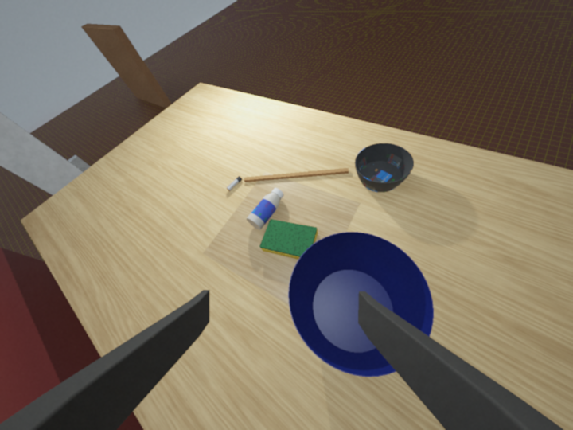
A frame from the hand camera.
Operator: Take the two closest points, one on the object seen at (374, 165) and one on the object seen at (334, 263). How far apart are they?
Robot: 0.164 m
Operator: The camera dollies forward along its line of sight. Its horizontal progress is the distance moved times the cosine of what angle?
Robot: 56 degrees
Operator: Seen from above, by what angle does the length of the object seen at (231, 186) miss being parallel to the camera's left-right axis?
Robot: 50 degrees
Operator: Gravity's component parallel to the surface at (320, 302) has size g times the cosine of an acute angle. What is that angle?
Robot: 90 degrees
